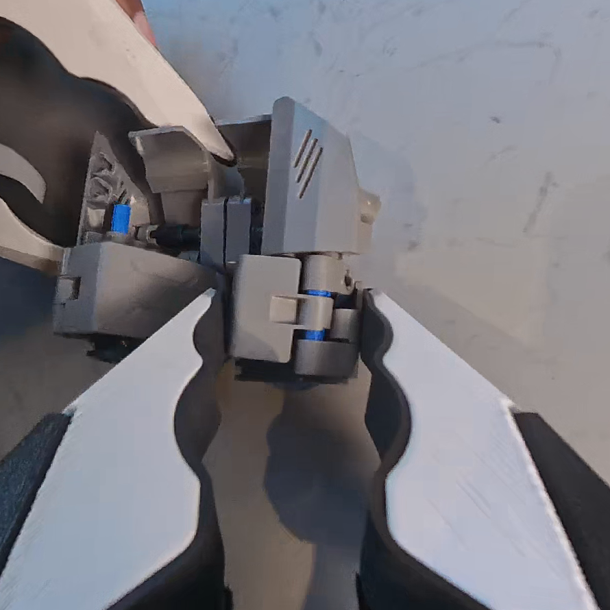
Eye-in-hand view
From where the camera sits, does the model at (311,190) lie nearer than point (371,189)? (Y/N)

Y

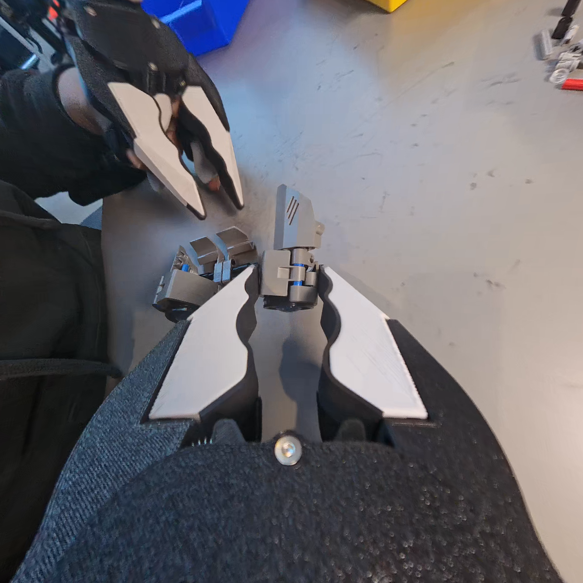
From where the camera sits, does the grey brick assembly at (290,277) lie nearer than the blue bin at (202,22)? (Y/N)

Y

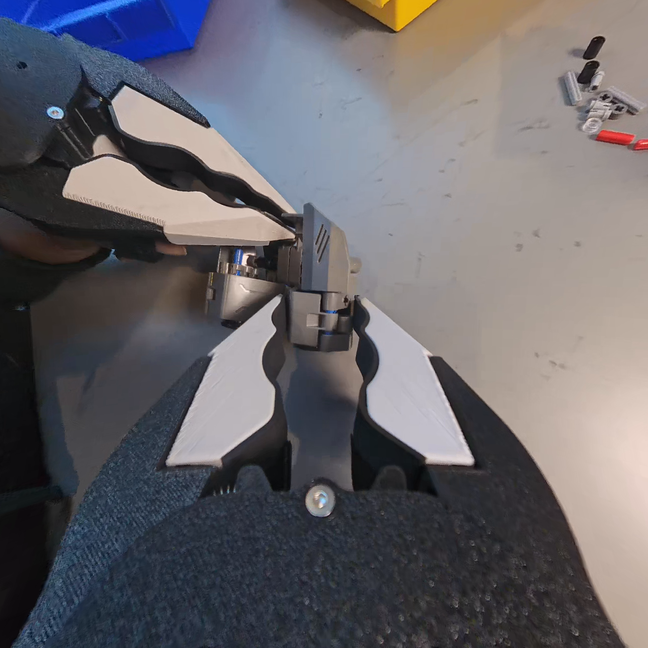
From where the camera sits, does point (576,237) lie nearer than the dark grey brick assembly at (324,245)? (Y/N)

N

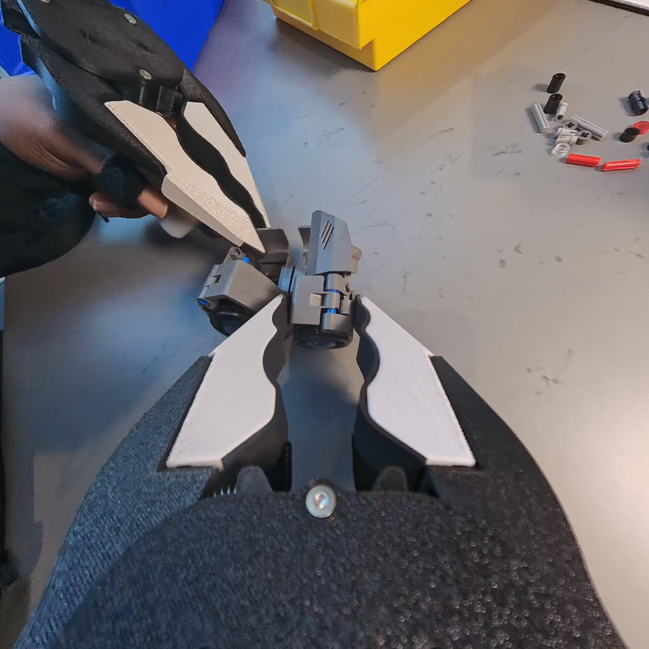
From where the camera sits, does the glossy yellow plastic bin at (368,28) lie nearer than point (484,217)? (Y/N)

N

